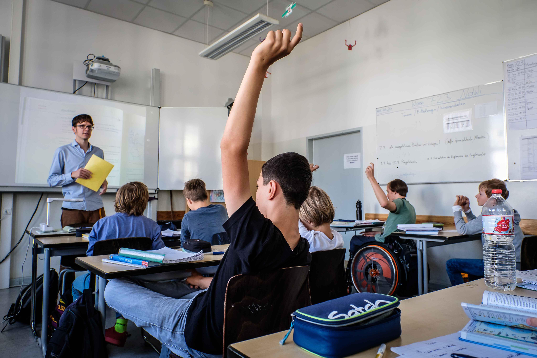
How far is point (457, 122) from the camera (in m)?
3.725
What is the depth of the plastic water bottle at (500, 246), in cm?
122.4
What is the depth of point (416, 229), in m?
2.854
